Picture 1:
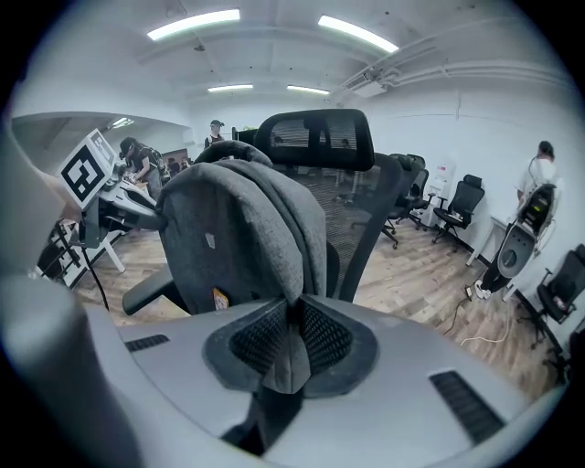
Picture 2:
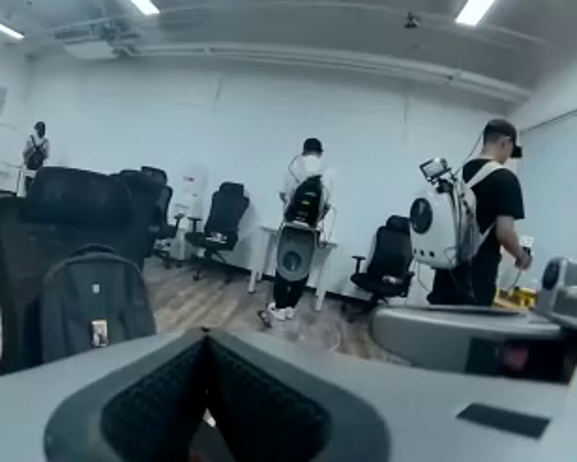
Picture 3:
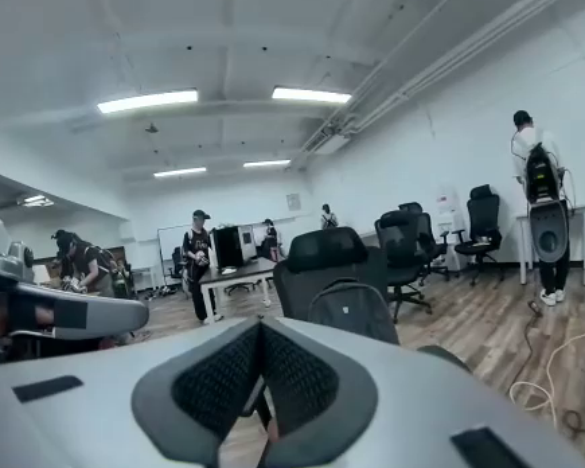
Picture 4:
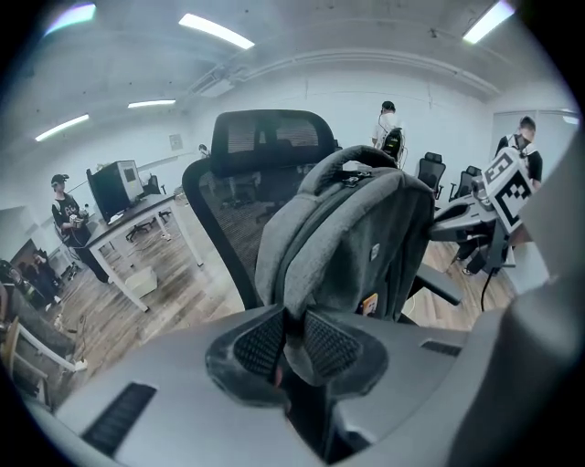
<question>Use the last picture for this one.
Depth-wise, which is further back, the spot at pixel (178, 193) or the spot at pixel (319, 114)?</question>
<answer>spot at pixel (178, 193)</answer>
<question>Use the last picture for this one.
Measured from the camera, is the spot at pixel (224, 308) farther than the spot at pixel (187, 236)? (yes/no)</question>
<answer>no</answer>
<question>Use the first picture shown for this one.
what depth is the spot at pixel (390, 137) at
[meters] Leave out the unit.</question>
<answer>2.7</answer>
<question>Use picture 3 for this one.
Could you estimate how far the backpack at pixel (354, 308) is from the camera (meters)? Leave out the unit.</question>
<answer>0.8</answer>
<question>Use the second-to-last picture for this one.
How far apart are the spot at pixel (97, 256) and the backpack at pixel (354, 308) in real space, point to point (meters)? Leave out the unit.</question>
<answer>2.8</answer>
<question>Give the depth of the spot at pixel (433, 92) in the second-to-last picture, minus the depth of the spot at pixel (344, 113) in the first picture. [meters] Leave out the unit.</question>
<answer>2.3</answer>
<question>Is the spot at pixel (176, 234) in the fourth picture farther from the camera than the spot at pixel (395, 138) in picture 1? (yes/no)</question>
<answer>no</answer>
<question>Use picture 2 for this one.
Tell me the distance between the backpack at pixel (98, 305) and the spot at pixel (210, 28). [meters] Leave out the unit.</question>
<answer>4.1</answer>
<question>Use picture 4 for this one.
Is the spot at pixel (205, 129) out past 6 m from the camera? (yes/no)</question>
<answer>no</answer>
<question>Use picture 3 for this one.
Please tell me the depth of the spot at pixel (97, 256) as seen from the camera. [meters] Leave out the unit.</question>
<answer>1.8</answer>
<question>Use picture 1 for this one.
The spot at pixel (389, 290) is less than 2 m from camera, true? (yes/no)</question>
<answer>yes</answer>
